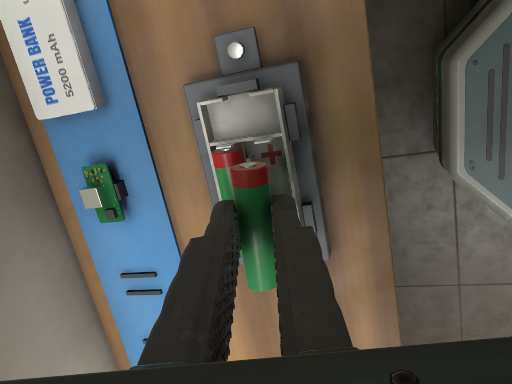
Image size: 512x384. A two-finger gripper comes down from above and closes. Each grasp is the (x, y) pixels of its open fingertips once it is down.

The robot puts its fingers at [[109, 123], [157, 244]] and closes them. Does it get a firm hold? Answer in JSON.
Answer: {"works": false, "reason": "misses"}

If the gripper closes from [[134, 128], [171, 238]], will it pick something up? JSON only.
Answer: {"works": false, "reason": "misses"}

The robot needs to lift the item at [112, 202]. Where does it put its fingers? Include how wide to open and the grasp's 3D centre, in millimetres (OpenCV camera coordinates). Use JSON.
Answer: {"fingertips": [[84, 129], [128, 247]], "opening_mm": 87, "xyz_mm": [-102, 0, 276]}

